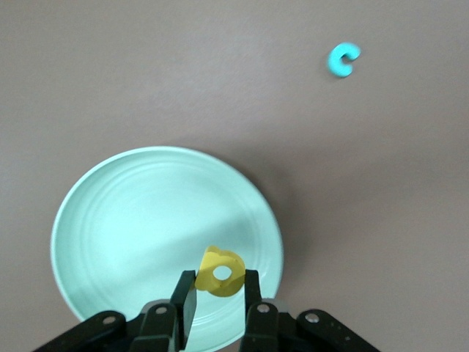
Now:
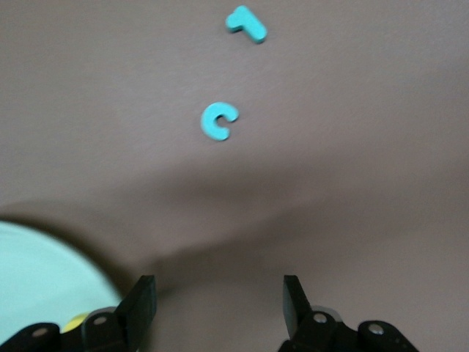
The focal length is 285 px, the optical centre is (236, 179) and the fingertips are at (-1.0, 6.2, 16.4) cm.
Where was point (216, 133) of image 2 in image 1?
[341, 70]
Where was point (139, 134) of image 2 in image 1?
[279, 73]
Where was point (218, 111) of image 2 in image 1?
[344, 50]
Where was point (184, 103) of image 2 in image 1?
[314, 45]
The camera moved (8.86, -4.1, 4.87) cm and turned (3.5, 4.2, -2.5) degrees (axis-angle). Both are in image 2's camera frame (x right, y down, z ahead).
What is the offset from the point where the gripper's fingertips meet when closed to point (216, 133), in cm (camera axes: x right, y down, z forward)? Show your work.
Match in image 1: (341, 70)
Lens distortion: small
Without the rotation = (341, 70) rotated by (-3.5, -4.2, 2.5) degrees = (320, 96)
Disparity in x = 320 − 216 = 104 px
Pixels from centre = 320 − 236 = 84 px
Depth = (focal length × move right − pixels from centre × move ahead) / disparity = (285 × 8.86 − 84 × 4.87) / 104 = (2525.1 − 409.08) / 104 = 2116.02 / 104 = 20.3 cm
Right of the camera = (x − centre x) × depth / focal length = (216 − 236) × 20.3 / 285 = -1.4 cm
Down from the camera = (y − centre y) × depth / focal length = (133 − 179) × 20.3 / 285 = -3.3 cm
Offset = (right, down, depth) − fingertips = (-1.4, -3.3, 20.3) − (-1.0, 6.2, 16.4) = (-0.4, -9.5, 3.9) cm
If I closed now, would that point be between the fingertips? no
